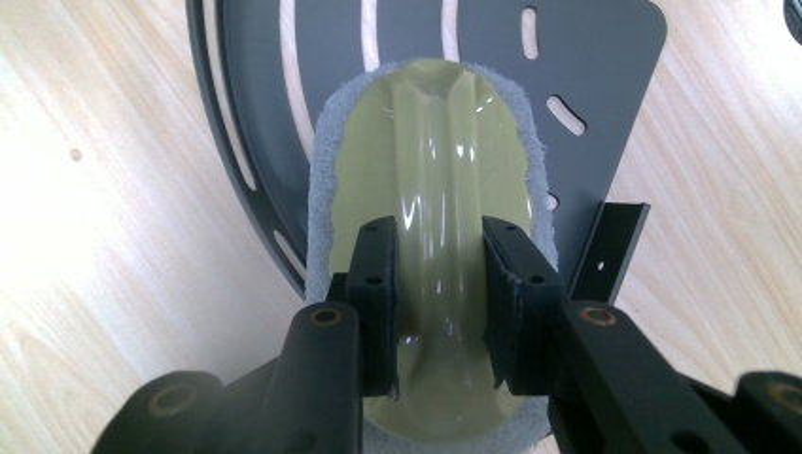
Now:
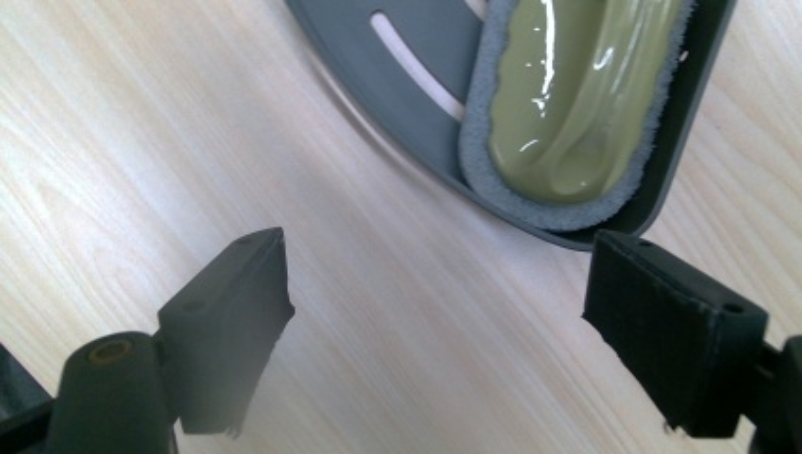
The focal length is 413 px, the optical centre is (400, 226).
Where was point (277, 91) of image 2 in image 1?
[245, 263]
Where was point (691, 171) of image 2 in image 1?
hidden
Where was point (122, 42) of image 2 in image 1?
[107, 214]
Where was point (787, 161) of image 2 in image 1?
[696, 343]
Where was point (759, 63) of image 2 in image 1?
[670, 259]
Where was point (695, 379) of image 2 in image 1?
on the gripper
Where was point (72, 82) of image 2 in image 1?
[59, 245]
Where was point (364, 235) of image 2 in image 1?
hidden
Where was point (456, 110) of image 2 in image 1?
hidden
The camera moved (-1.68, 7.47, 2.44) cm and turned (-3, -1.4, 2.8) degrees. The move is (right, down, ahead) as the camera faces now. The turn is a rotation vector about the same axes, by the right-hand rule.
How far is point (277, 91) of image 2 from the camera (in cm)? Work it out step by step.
Same point in image 1: (245, 263)
Lens distortion: small
With the camera's turn undone = (245, 263) rotated by (3, 1.4, -2.8) degrees = (258, 248)
Shift in y = 248 - 91 = 157 px
Pixels from centre = 248 - 226 = 22 px
Depth = (focal length × move down - pixels from centre × move ahead) / shift = (413 × 7.47 - 22 × 2.44) / 157 = (3085.11 - 53.68) / 157 = 3031.43 / 157 = 19.3 cm
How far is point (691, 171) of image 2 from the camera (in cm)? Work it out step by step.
Same point in image 1: hidden, so can't triangulate
Estimated depth ≈ 19.7 cm
